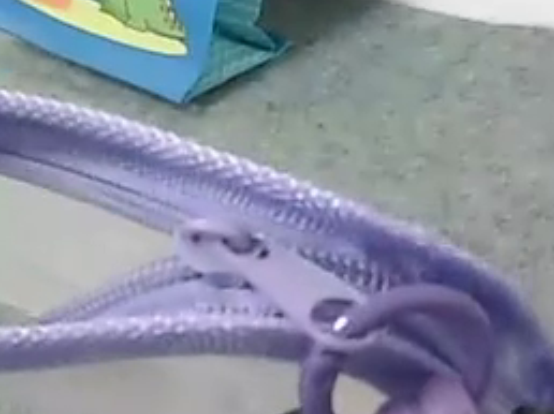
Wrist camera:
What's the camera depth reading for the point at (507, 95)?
479 millimeters
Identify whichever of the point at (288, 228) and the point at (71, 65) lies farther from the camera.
the point at (71, 65)
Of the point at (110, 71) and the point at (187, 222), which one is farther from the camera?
the point at (110, 71)
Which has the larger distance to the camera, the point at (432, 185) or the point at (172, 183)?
the point at (432, 185)
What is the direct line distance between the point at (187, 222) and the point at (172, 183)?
6 millimeters
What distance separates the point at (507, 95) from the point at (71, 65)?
266 millimeters
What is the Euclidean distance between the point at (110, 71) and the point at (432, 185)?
214 millimeters
